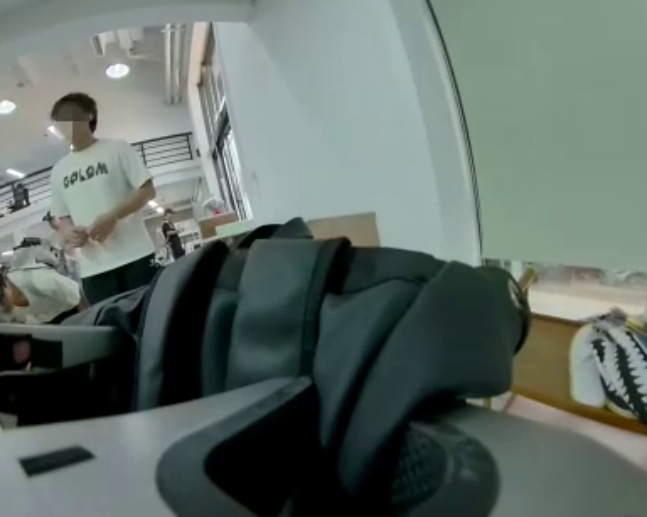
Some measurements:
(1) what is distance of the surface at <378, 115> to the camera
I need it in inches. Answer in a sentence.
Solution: The surface at <378, 115> has a depth from the camera of 34.9 inches.
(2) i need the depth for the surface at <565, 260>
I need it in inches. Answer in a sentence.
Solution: Relative to the camera, the surface at <565, 260> sits at a depth of 24.7 inches.
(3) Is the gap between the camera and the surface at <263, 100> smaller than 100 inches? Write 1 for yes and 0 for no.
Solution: 1
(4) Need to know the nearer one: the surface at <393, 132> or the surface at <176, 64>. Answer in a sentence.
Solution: Looking at the surface at <393, 132> and the surface at <176, 64>, what sits nearer the lens is the surface at <393, 132>.
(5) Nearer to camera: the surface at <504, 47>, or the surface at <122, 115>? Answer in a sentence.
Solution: For the surface at <504, 47> versus the surface at <122, 115>, closer to the camera is the surface at <504, 47>.
